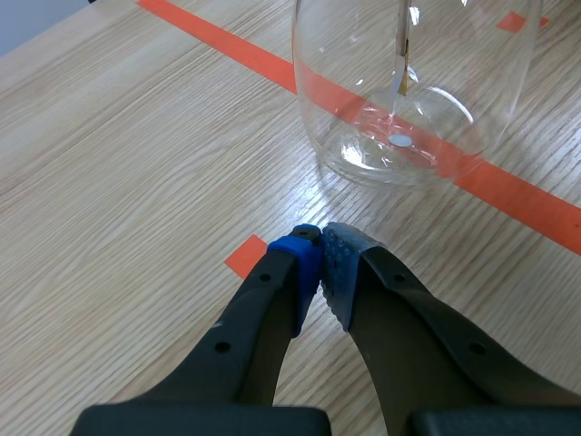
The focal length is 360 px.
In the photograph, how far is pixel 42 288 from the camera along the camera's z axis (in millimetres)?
184

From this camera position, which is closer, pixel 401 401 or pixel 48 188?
pixel 401 401

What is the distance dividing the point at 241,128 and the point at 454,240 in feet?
0.443

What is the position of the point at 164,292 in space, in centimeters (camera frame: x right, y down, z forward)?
(-6.0, 3.1, 16.7)

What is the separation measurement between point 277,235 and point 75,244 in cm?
11.5

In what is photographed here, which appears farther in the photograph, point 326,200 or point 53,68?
point 53,68

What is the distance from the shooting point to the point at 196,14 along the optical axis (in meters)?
0.308

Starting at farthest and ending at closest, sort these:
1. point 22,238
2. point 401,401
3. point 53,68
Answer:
point 53,68 → point 22,238 → point 401,401

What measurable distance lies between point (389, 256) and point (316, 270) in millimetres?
28

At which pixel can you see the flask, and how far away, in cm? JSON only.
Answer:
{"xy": [408, 91], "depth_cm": 20.2}

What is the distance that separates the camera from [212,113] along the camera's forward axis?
0.229m

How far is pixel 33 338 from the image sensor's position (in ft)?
0.557

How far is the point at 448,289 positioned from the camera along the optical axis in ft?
0.461

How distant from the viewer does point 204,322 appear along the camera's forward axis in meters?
0.155

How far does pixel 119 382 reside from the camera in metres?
0.149

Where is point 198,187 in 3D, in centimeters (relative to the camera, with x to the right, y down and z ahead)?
(-5.3, -2.1, 19.7)

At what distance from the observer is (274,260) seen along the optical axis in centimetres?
10.1

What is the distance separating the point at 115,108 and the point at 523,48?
267 mm
